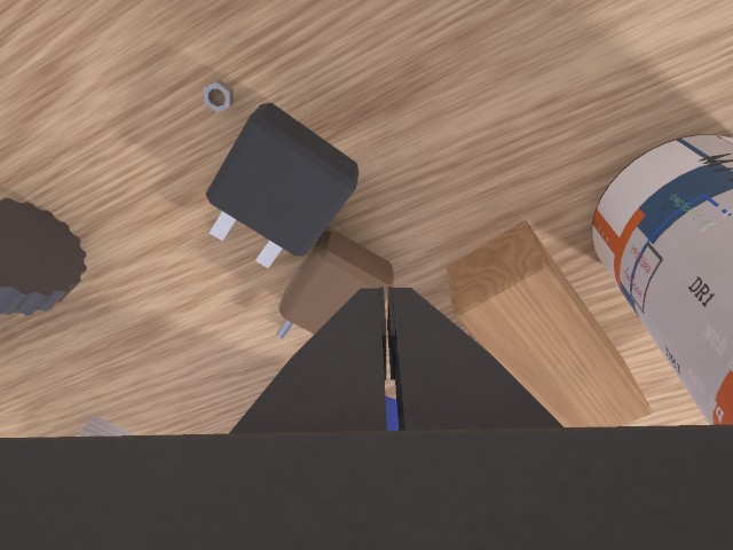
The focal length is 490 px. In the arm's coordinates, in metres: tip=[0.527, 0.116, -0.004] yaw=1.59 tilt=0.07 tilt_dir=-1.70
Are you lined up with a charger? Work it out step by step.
Charger: pixel (281, 183)
Spot straight below the gripper: (391, 174)
Offset right in the image ≈ -0.040 m
Offset up in the image ≈ 0.006 m
Image right, in the arm's axes = (cos(yaw), sin(yaw)) = (cos(1.59), sin(1.59)) = (-0.019, 1.000)
Image up, in the arm's axes = (-sin(yaw), cos(yaw)) = (-1.000, -0.019)
Move = offset right · image right + offset up · image up = -0.040 · (-0.019, 1.000) + 0.006 · (-1.000, -0.019) = (-0.005, -0.040) m
Target = tip + move = (0.527, 0.116) + (-0.005, -0.040) = (0.522, 0.076) m
Length of the move = √((-0.005)² + (-0.040)²) = 0.040 m
Lined up (within 0.02 m)? 0.040 ≥ 0.02, so no
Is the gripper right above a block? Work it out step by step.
Block: pixel (543, 331)
Spot straight below the gripper: (391, 174)
Offset right in the image ≈ 0.060 m
Offset up in the image ≈ -0.050 m
Image right, in the arm's axes = (cos(yaw), sin(yaw)) = (cos(1.59), sin(1.59)) = (-0.019, 1.000)
Image up, in the arm's axes = (-sin(yaw), cos(yaw)) = (-1.000, -0.019)
Move = offset right · image right + offset up · image up = 0.060 · (-0.019, 1.000) + (-0.050) · (-1.000, -0.019) = (0.049, 0.061) m
Target = tip + move = (0.527, 0.116) + (0.049, 0.061) = (0.576, 0.177) m
Length of the move = √(0.049² + 0.061²) = 0.078 m
Lined up (within 0.02 m)? 0.078 ≥ 0.02, so no
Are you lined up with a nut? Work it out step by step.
Nut: pixel (212, 101)
Spot straight below the gripper: (391, 174)
Offset right in the image ≈ -0.068 m
Offset up in the image ≈ 0.029 m
Image right, in the arm's axes = (cos(yaw), sin(yaw)) = (cos(1.59), sin(1.59)) = (-0.019, 1.000)
Image up, in the arm's axes = (-sin(yaw), cos(yaw)) = (-1.000, -0.019)
Move = offset right · image right + offset up · image up = -0.068 · (-0.019, 1.000) + 0.029 · (-1.000, -0.019) = (-0.028, -0.069) m
Target = tip + move = (0.527, 0.116) + (-0.028, -0.069) = (0.499, 0.047) m
Length of the move = √((-0.028)² + (-0.069)²) = 0.074 m
Lined up (within 0.02 m)? 0.074 ≥ 0.02, so no
